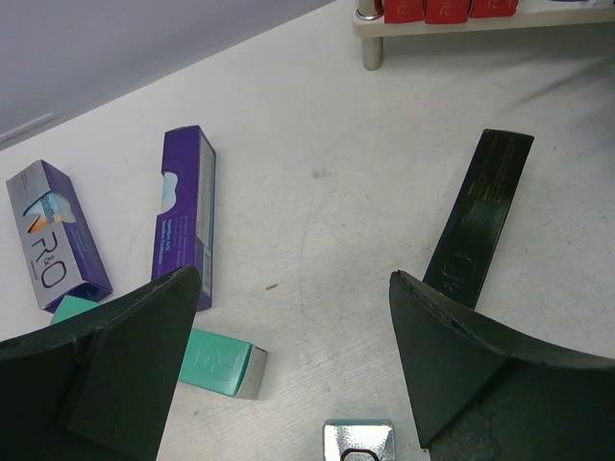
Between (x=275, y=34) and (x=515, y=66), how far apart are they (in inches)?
12.02

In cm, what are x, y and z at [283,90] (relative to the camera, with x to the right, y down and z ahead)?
(-2.6, -17.7, 46.4)

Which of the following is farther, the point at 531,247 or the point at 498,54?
the point at 498,54

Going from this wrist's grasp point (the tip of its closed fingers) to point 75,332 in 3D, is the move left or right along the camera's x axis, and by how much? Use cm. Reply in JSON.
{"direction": "left", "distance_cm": 4.5}

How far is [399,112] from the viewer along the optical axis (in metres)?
0.414

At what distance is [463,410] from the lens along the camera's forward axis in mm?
81

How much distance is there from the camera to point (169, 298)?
121mm

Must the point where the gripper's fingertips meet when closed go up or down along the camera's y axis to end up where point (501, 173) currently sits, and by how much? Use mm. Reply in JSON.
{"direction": "up", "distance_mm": 67}

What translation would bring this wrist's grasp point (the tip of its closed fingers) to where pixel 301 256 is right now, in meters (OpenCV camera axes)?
(0.001, 0.004, 0.211)

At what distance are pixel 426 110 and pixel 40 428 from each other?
42.1cm

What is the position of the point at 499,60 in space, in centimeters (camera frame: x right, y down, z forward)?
(21.7, -19.5, 41.9)

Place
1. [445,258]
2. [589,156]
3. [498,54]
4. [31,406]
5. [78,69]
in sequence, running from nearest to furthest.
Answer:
[31,406]
[445,258]
[589,156]
[498,54]
[78,69]

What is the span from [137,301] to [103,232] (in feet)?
1.189

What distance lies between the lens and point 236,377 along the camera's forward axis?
274 mm

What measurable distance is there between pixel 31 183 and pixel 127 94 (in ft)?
0.594

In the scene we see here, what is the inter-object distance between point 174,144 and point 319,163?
15.2 cm

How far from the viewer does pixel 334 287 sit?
340mm

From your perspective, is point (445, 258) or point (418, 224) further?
point (418, 224)

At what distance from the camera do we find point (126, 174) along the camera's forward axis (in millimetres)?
452

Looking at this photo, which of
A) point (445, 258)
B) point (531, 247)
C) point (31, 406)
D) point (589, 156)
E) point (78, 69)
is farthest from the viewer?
point (78, 69)

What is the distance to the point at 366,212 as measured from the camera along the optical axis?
1.205 ft

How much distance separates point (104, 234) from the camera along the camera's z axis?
417 mm

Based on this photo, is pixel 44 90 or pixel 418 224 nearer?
pixel 418 224

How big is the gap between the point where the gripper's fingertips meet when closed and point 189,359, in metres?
0.176

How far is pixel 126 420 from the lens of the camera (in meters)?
0.092

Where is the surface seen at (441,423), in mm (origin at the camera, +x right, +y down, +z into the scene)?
(34, 47, 93)

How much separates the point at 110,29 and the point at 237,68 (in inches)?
6.82
